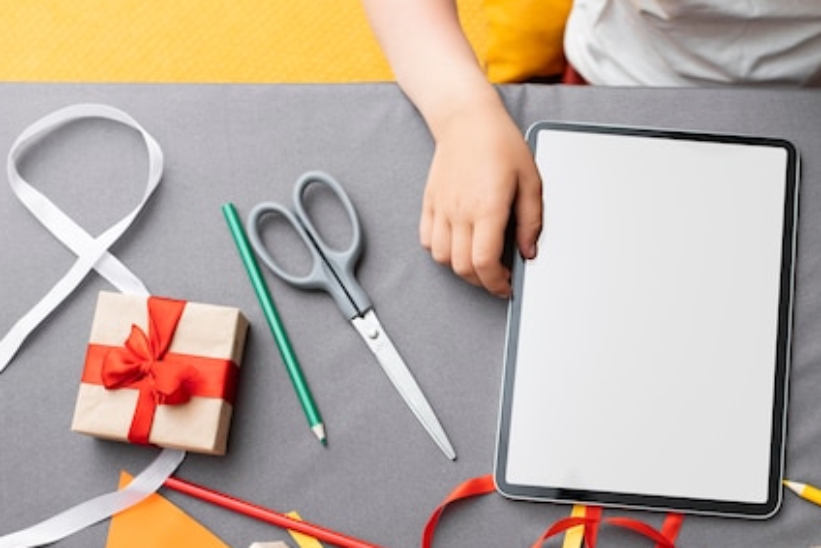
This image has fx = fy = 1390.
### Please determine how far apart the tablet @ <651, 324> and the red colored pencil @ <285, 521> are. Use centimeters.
26.4 cm

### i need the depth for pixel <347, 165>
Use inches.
35.6 in

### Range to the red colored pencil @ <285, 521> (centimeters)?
87.3 cm

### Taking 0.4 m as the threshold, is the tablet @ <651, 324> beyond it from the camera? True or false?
True

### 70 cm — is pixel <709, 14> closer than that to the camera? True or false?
False

